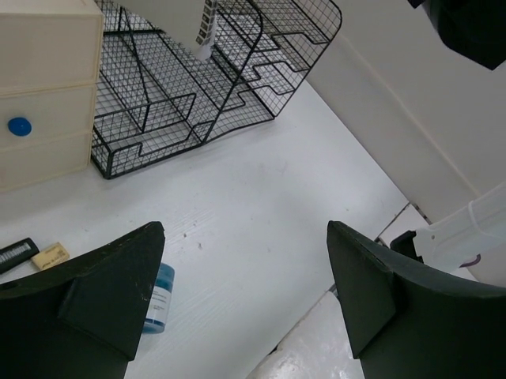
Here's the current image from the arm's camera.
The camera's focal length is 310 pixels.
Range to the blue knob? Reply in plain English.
Along the camera's viewing axis, the blue knob is 30.5cm out.
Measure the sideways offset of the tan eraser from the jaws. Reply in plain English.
Laterally, the tan eraser lies away from the gripper tips by 22.9cm to the left.
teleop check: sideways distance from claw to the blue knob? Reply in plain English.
To line the gripper up with the blue knob, it needs to move 22.8cm to the left.
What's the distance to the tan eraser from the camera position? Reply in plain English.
The distance from the camera to the tan eraser is 36.2cm.
